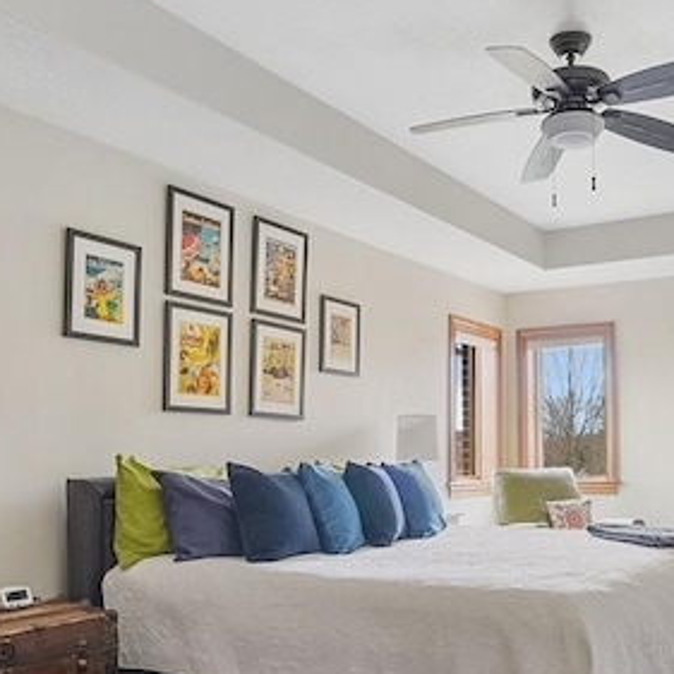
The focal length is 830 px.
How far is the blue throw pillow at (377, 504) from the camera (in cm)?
381.6
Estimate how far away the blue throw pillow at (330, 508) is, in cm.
351.0
